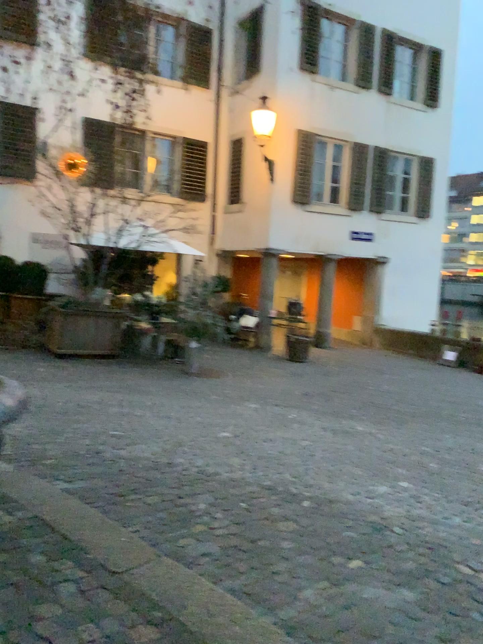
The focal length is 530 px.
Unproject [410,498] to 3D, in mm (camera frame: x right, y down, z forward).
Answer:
(1185, 1281, 3730)

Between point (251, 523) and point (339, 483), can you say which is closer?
point (251, 523)

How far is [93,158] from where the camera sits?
3691 mm

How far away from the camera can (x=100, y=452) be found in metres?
4.19

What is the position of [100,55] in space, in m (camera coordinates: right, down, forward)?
(-0.93, -1.73, 3.55)

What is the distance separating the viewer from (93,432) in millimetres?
4656

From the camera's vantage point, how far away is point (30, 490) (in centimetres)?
318

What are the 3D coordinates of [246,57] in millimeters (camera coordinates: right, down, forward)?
(33, -1436, 2979)

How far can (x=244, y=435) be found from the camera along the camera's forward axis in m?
4.98

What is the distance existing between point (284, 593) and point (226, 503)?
3.17 ft

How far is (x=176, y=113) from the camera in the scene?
327 centimetres

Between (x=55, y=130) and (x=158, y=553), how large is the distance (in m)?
2.75

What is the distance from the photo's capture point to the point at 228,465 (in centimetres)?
416

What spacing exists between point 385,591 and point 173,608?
43.5 inches

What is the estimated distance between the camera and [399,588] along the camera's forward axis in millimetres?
2670

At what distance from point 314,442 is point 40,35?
3.85 metres

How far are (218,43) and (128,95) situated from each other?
0.86 metres

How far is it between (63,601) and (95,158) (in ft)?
8.95

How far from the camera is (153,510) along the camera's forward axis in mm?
3334
